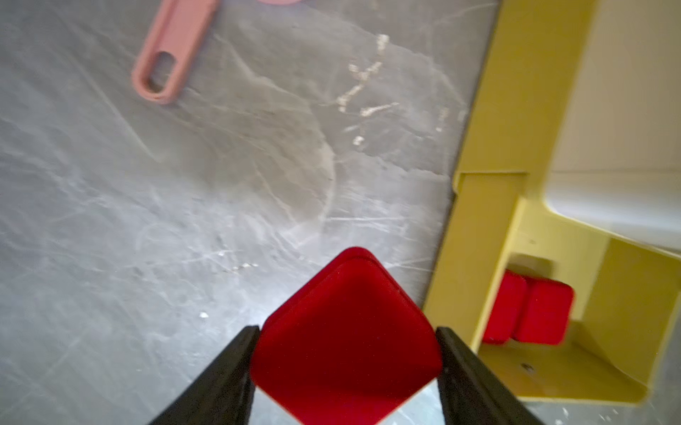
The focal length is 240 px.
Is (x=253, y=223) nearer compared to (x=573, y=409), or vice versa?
(x=253, y=223)

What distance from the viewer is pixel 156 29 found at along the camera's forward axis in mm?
135

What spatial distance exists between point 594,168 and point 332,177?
140 mm

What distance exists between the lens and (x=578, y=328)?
0.252 metres

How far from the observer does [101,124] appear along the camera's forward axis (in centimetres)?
13.8

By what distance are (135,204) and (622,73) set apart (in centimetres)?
26.4

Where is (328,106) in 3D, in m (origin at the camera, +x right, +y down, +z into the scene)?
(-0.010, -0.066, 0.168)

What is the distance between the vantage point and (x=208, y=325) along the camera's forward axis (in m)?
0.166

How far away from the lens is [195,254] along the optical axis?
15.8 centimetres

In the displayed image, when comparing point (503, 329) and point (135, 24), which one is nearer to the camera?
point (135, 24)

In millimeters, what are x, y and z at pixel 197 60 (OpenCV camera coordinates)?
(-89, -84, 146)

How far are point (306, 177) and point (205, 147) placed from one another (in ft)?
0.219

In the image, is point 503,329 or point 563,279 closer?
point 503,329

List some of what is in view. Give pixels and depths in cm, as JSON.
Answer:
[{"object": "table", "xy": [183, 220], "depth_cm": 15.4}, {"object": "red brooch box", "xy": [346, 290], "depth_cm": 8.1}]

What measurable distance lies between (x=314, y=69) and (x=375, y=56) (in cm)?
4.7

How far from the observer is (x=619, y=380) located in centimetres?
21.3

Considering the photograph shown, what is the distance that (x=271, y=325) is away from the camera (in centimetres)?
8.6

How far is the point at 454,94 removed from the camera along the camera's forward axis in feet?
0.627
